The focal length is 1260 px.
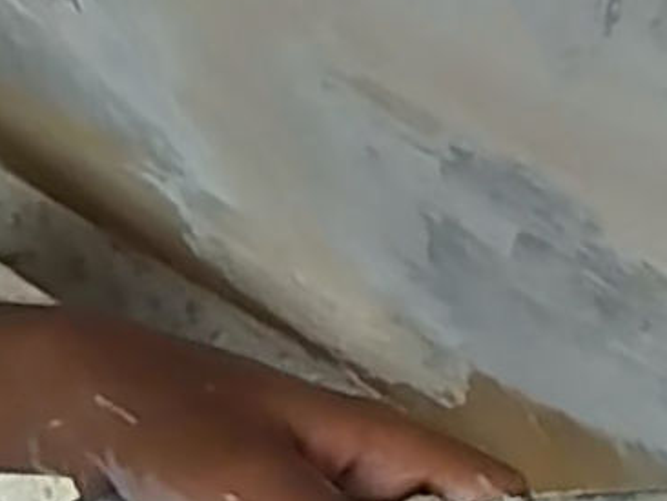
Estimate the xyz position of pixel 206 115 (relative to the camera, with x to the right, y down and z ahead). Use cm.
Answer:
(-9.9, -10.5, 100.6)

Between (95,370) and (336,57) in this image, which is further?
(336,57)

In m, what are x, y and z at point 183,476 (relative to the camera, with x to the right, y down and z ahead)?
(-0.039, 0.059, 0.331)

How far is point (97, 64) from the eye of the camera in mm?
1063

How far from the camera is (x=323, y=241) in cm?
109.2

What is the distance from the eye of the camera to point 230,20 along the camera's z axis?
797 mm

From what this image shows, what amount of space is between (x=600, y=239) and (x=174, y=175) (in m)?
0.570

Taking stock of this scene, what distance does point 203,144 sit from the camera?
107.1 centimetres

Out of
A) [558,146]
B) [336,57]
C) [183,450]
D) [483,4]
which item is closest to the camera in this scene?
[183,450]

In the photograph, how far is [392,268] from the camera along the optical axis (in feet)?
3.395

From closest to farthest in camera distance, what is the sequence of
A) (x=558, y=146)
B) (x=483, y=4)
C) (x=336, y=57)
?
1. (x=483, y=4)
2. (x=558, y=146)
3. (x=336, y=57)

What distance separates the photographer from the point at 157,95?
1042mm

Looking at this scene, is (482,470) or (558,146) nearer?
(482,470)

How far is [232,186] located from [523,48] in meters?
0.563

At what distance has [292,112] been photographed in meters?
0.878

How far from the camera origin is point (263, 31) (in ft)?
2.538

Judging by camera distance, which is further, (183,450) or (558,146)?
(558,146)

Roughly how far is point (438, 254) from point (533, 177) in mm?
241

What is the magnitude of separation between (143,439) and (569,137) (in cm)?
36.9

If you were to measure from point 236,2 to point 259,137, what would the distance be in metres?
0.216

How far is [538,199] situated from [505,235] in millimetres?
91

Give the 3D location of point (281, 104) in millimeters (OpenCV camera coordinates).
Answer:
(-35, -99, 869)

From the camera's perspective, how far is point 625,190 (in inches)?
25.82
